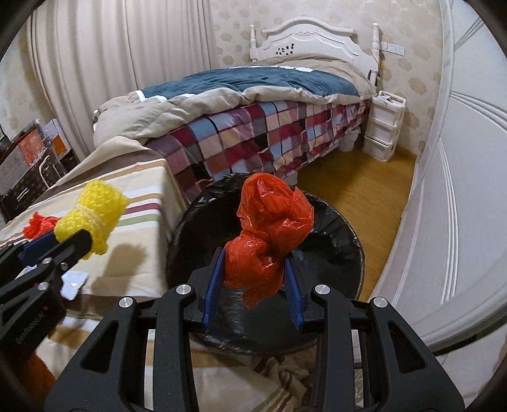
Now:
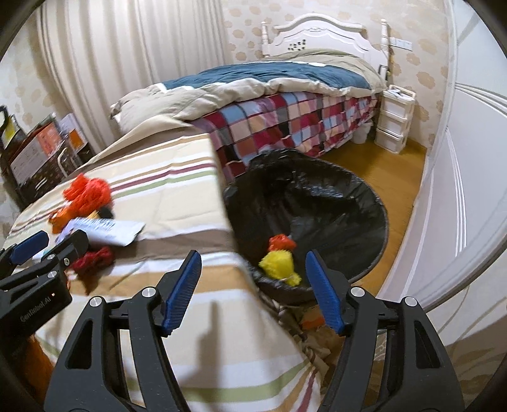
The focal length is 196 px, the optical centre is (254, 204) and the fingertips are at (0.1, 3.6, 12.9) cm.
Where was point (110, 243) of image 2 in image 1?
[59, 293]
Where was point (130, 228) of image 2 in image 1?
[74, 279]
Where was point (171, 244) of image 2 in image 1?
[108, 304]
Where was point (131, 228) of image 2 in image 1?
[76, 280]
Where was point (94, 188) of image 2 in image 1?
[48, 228]
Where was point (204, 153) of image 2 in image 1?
[153, 188]
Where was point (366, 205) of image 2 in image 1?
[341, 245]
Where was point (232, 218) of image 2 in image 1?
[188, 257]
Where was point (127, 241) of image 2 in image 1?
[71, 296]
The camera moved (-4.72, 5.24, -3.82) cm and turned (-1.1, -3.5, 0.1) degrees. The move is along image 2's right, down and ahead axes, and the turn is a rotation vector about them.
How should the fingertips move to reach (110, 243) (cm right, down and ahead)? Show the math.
In image 1: (59, 293)
Lens distortion: too large to triangulate
Depth: about 15.9 cm
Right of the camera: about -14.8 cm
Down from the camera: about 4.0 cm
From the fingertips = (right, down, depth) - fingertips = (-14.8, 4.0, 15.9) - (0.1, 3.6, 12.9) = (-14.9, 0.4, 3.0) cm
Between the fingers? no
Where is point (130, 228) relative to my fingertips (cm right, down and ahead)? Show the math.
In image 1: (74, 279)
Lens distortion: too large to triangulate
Depth: about 18.2 cm
Right of the camera: about -13.5 cm
Down from the camera: about 2.6 cm
From the fingertips = (right, down, depth) - fingertips = (-13.5, 2.6, 18.2) - (0.1, 3.6, 12.9) = (-13.6, -1.0, 5.3) cm
Between the fingers? no
